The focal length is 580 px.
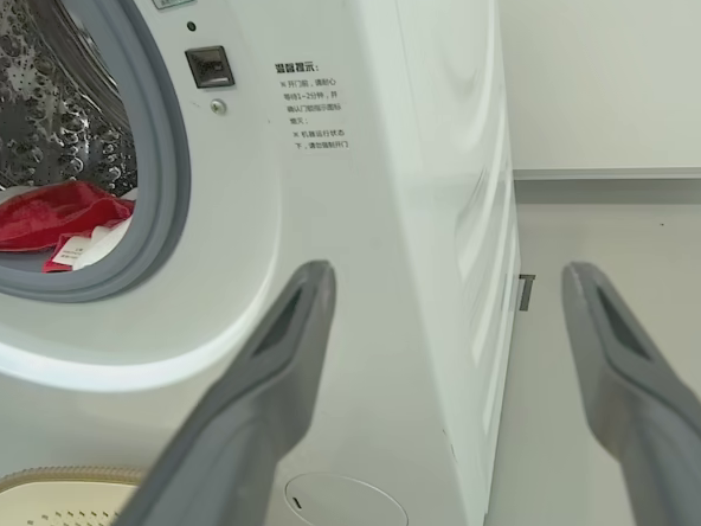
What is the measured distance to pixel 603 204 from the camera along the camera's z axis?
0.996 m

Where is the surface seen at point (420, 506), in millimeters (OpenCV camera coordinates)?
(55, 205, 480)

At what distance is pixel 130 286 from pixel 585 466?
0.477 metres

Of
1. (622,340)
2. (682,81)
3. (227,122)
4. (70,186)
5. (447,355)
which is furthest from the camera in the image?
(682,81)

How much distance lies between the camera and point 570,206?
101.4 cm

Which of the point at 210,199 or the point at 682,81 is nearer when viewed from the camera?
the point at 210,199

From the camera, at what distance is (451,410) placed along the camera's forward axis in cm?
41.0

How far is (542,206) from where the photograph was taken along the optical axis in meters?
1.035

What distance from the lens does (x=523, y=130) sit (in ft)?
3.044

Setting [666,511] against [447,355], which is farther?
[447,355]

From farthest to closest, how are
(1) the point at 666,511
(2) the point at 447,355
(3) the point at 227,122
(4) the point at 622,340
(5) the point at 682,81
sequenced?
(5) the point at 682,81, (2) the point at 447,355, (3) the point at 227,122, (4) the point at 622,340, (1) the point at 666,511

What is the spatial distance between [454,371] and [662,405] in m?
0.354

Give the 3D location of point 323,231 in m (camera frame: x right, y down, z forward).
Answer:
(-0.018, -0.019, 0.336)

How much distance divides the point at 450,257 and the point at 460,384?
0.103 meters

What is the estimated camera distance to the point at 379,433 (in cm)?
43.5

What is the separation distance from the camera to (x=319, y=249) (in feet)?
1.127

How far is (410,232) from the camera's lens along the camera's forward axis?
0.326m

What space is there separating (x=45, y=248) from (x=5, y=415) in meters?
0.189

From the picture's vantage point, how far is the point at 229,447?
7.4cm

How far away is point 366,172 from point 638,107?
720 mm

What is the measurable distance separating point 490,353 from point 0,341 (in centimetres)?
44.4

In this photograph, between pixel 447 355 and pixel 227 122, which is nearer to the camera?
pixel 227 122

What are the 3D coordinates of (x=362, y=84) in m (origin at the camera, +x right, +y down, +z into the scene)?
(0.004, -0.087, 0.281)
